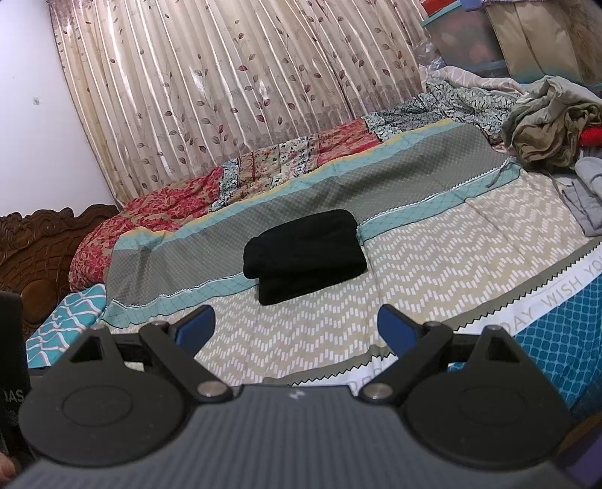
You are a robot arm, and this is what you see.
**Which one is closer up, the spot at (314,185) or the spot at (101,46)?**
the spot at (314,185)

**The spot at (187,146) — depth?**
about 1315 millimetres

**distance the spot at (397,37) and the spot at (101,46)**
about 1659 millimetres

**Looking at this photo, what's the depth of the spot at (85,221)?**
about 1049 millimetres

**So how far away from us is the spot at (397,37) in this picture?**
about 1086 millimetres

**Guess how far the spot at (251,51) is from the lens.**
about 1135 millimetres

